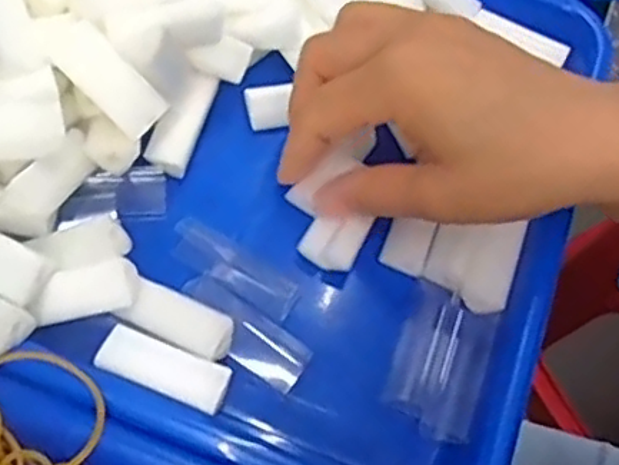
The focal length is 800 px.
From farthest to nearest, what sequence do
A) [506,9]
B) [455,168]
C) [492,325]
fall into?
[506,9] > [492,325] > [455,168]

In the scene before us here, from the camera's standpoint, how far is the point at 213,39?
0.321 m

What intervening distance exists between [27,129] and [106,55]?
4.0 centimetres

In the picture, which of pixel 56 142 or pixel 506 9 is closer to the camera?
pixel 56 142

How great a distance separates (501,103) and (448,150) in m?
0.023

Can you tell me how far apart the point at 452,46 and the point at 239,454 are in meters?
0.156

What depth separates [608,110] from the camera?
275mm

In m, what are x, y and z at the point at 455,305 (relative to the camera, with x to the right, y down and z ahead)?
(0.058, 0.029, 0.320)

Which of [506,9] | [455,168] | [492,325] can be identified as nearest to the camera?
[455,168]

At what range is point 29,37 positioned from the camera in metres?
0.286

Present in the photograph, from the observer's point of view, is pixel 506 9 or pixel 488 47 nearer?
pixel 488 47

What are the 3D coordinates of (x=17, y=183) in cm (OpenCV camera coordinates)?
(-10.4, -1.7, 28.3)

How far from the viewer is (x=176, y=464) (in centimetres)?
26.9

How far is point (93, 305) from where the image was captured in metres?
0.286

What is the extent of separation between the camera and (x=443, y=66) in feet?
0.877

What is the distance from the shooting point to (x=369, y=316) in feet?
1.054

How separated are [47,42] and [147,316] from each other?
0.351 ft

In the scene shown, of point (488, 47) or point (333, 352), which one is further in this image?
point (333, 352)

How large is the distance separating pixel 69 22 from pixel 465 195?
0.157 m

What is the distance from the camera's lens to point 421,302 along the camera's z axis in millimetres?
324

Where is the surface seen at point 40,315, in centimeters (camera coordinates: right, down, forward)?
(-9.6, 2.9, 28.5)

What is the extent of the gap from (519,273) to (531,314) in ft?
0.052

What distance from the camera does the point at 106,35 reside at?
29.7 cm
